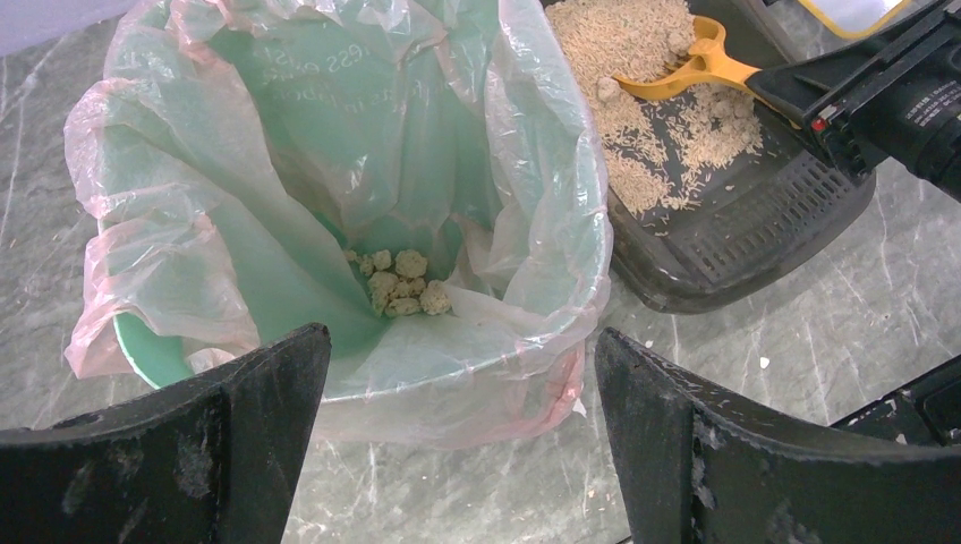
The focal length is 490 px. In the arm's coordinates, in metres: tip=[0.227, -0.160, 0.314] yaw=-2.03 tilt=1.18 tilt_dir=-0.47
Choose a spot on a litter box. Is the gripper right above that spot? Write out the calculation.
Litter box: at (698, 255)
Spot straight below the gripper: (459, 353)
Error right in the picture ≈ 0.198 m
Error up in the picture ≈ 0.112 m
Picture right, in the arm's axes = (cos(yaw), sin(yaw)) = (cos(-2.03), sin(-2.03)) = (-0.443, -0.896)
Picture up, in the arm's axes = (-sin(yaw), cos(yaw)) = (0.896, -0.443)
Move = error right × picture right + error up × picture up = 0.198 × (-0.443, -0.896) + 0.112 × (0.896, -0.443) = (0.013, -0.227) m
Goal = tip + move = (0.227, -0.160) + (0.013, -0.227) = (0.240, -0.387) m
Length of the move = √(0.013² + (-0.227)²) = 0.227 m
Lined up (within 0.02 m)? 0.227 ≥ 0.02, so no
